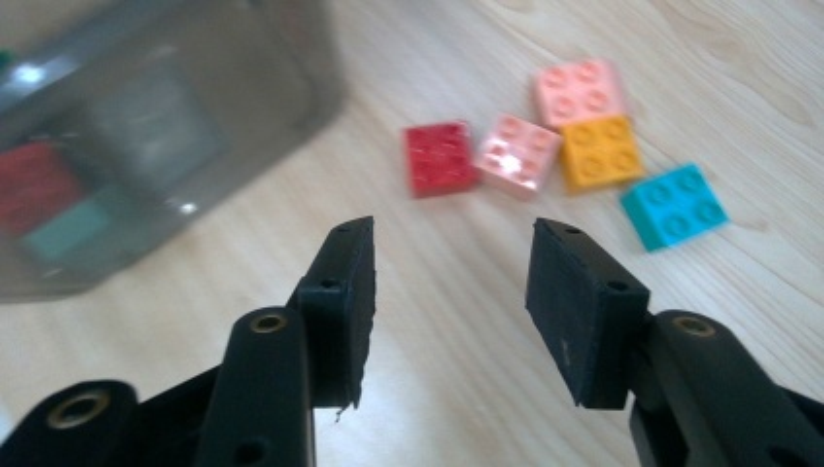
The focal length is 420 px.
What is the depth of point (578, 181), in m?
0.199
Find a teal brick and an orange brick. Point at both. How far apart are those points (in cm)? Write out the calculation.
Teal brick: pixel (671, 205), depth ≈ 19.3 cm
Orange brick: pixel (599, 154), depth ≈ 20.0 cm
Offset across the image ≈ 3.9 cm
Depth offset = 20.0 - 19.3 = 0.7 cm
Distance = √(offset across the image² + depth offset²) = √(3.9² + 0.7²) = 4.0 cm
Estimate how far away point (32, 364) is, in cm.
21.4
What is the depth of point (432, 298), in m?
0.209
